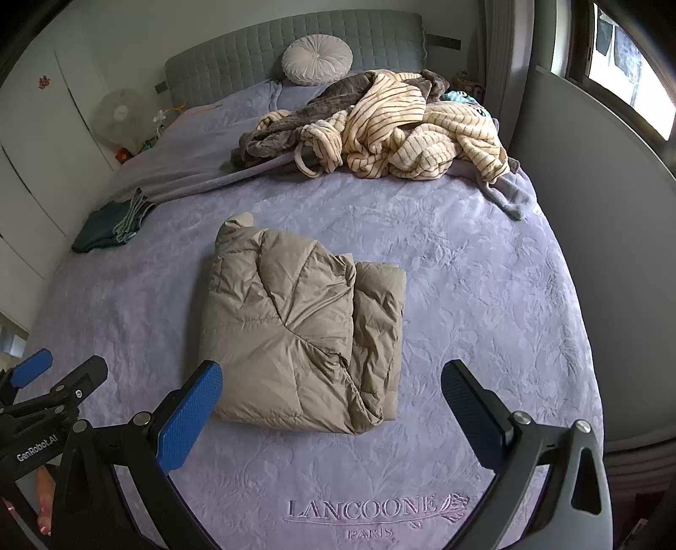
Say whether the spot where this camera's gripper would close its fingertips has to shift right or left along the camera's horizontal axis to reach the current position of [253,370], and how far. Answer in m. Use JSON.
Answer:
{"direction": "left", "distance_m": 0.092}

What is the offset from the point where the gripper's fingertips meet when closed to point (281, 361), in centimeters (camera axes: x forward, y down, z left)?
(16.2, 4.8, 5.8)

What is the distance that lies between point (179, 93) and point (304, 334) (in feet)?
6.11

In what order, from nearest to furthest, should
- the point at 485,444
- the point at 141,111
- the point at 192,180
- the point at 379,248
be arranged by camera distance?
1. the point at 485,444
2. the point at 379,248
3. the point at 192,180
4. the point at 141,111

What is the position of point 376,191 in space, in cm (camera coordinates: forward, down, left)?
(59.7, -23.7, -11.1)

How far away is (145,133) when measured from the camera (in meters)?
1.40

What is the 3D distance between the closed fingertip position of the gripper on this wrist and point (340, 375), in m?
0.18

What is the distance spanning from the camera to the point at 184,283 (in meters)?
0.52

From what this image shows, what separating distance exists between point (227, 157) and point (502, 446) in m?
0.98

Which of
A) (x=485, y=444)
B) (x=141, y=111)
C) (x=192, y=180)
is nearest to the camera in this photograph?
(x=485, y=444)

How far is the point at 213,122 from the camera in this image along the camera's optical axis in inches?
40.87

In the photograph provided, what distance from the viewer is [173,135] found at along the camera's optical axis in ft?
3.41

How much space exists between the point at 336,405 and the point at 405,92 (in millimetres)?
716

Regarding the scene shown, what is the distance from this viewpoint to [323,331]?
309 mm

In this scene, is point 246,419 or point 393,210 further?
point 393,210

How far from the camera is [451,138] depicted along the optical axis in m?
0.53

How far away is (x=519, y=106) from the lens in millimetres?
826

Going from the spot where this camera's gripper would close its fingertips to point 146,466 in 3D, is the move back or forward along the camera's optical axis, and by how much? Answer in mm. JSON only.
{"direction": "back", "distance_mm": 84}

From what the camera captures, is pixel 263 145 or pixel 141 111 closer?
pixel 263 145

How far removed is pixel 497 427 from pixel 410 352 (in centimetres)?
33.3

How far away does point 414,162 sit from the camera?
548 mm

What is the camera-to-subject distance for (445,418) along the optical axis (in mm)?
322

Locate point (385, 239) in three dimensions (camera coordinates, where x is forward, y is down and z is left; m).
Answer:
(0.501, -0.098, -0.108)

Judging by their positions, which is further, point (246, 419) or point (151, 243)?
point (151, 243)

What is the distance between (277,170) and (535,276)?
69.8 centimetres

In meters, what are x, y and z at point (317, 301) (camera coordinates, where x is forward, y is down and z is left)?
(0.340, 0.017, 0.017)

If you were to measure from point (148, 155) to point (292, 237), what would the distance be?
1.19 metres
